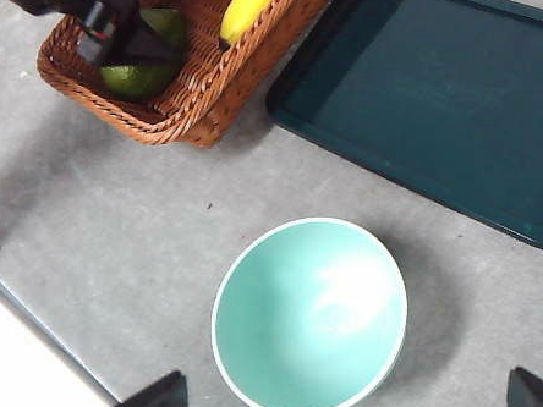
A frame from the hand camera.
**Which way must the camera pan, right or left, for the tray near (510,110) to leave the frame without ever passing the middle?**
left

**From the middle of the image, which direction, left or right, should a sideways sweep go so that it reaches the border having never met the tray near (510,110)?**
left

